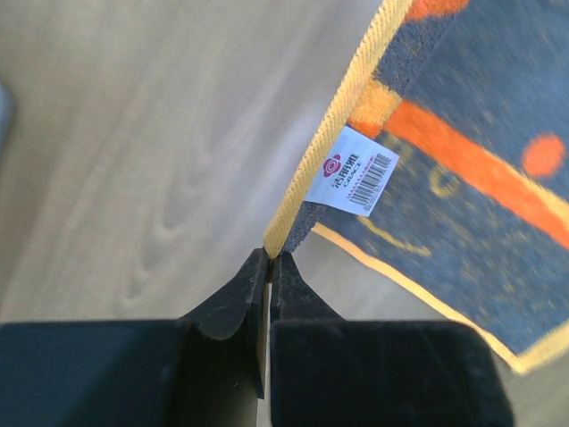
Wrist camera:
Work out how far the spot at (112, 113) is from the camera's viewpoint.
20.1 centimetres
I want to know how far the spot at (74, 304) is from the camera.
24.6 centimetres
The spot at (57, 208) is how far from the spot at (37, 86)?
7.5 centimetres
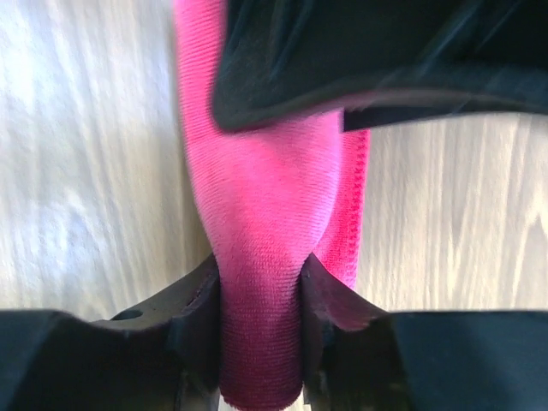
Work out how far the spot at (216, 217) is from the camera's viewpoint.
10.5 centimetres
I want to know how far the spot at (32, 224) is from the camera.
14.2 centimetres
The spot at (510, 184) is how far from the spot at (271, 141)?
19.0 centimetres
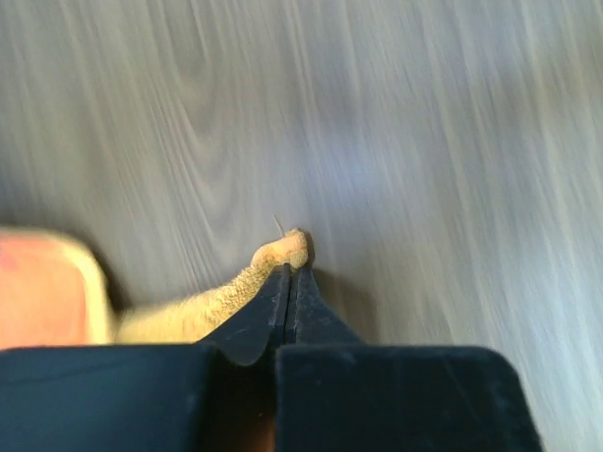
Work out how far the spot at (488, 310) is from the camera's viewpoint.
13.4 centimetres
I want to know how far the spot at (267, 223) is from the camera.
15.6 centimetres
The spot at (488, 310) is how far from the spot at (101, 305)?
16.4 centimetres
